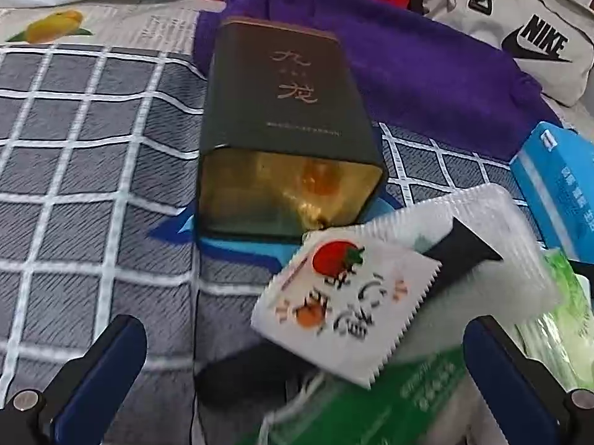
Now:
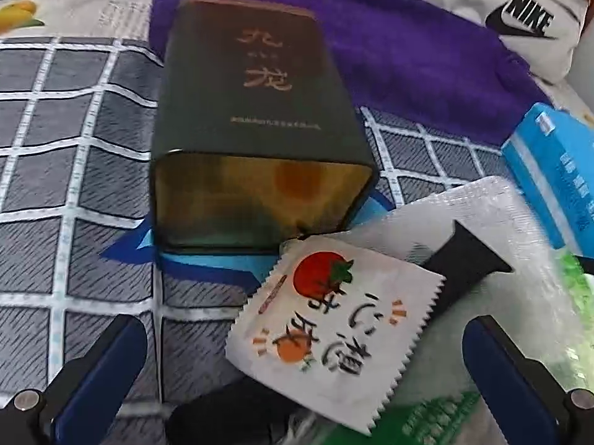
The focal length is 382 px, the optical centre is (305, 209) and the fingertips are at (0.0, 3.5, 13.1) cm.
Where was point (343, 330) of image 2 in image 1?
[353, 302]
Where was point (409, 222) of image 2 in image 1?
[414, 218]
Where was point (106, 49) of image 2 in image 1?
[153, 60]
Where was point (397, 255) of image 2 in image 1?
[402, 245]
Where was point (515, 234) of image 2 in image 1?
[506, 231]
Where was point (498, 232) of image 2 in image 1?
[492, 229]
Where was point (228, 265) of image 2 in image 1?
[257, 250]
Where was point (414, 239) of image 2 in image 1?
[418, 232]
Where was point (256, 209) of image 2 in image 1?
[283, 204]
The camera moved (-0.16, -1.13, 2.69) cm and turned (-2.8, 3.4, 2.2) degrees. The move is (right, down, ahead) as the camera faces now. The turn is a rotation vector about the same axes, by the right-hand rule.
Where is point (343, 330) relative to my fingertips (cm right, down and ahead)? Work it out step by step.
In image 1: (353, 302)
Lens distortion: small
Without the rotation = (353, 302) rotated by (2.8, -3.4, -2.2) degrees = (333, 281)
Shift in y = 281 - 330 = -49 px
Pixels from centre = 281 - 209 = 72 px
Depth = (focal length * move down - pixels from centre * move ahead) / shift = (382 * (-1.13) - 72 * 2.69) / (-49) = (-431.66 - 193.68) / (-49) = -625.34 / (-49) = 12.8 cm
Right of the camera = (x - centre x) * depth / focal length = (343 - 305) * 12.8 / 382 = 1.3 cm
Down from the camera = (y - centre y) * depth / focal length = (330 - 209) * 12.8 / 382 = 4.1 cm
Offset = (right, down, depth) - fingertips = (1.3, 4.1, 12.8) - (0.0, 3.5, 13.1) = (1.3, 0.6, -0.3) cm
If I closed now, would that point be between the fingertips? yes
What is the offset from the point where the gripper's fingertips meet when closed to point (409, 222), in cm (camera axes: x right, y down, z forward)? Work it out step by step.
In image 1: (414, 218)
Lens distortion: small
Without the rotation = (414, 218) rotated by (2.8, -3.4, -2.2) degrees = (390, 196)
Shift in y = 196 - 222 = -26 px
Pixels from centre = 196 - 209 = -13 px
Depth = (focal length * move down - pixels from centre * move ahead) / shift = (382 * (-1.13) - (-13) * 2.69) / (-26) = (-431.66 - (-34.97)) / (-26) = -396.69 / (-26) = 15.3 cm
Right of the camera = (x - centre x) * depth / focal length = (409 - 305) * 15.3 / 382 = 4.2 cm
Down from the camera = (y - centre y) * depth / focal length = (222 - 209) * 15.3 / 382 = 0.5 cm
Offset = (right, down, depth) - fingertips = (4.2, 0.5, 15.3) - (0.0, 3.5, 13.1) = (4.2, -3.0, 2.2) cm
If I closed now, would that point be between the fingertips? no
